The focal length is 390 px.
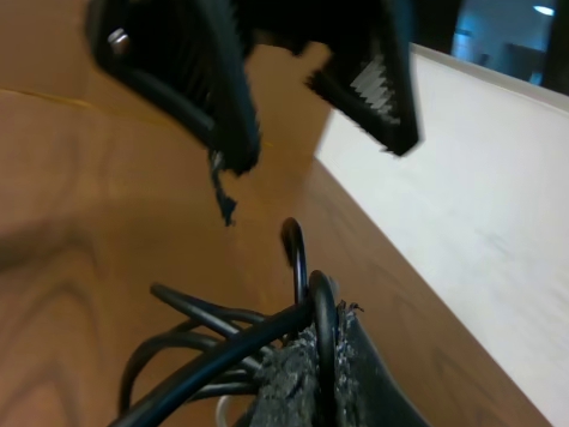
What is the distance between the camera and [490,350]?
57.0cm

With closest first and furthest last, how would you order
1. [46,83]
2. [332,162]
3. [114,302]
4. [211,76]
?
1. [211,76]
2. [114,302]
3. [46,83]
4. [332,162]

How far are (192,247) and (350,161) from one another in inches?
21.10

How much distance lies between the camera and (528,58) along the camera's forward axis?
0.649m

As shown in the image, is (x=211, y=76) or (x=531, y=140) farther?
(x=531, y=140)

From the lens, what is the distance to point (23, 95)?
2.824 feet

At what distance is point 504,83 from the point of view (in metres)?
0.603

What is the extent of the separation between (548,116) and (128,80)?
0.589 m

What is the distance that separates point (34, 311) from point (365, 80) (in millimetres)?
398

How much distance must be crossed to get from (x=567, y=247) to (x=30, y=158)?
0.813 m

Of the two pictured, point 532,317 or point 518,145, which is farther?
point 518,145

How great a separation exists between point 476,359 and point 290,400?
0.591 m

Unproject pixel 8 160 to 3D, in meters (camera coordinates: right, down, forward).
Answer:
(-0.424, -0.083, 0.634)

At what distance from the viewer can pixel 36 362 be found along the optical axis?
36.5 cm

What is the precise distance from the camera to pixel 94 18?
0.137 meters

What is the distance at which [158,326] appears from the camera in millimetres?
438

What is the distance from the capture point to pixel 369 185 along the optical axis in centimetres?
89.6

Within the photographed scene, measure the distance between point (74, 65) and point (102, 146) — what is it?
0.769 feet

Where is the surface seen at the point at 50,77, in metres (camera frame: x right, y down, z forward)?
(-0.494, -0.290, 0.863)

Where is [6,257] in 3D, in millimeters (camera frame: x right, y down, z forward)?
(-311, 49, 462)

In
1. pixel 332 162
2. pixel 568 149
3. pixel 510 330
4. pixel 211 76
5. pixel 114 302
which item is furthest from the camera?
pixel 332 162

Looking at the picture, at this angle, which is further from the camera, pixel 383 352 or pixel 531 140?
pixel 531 140

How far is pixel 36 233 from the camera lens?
511 millimetres
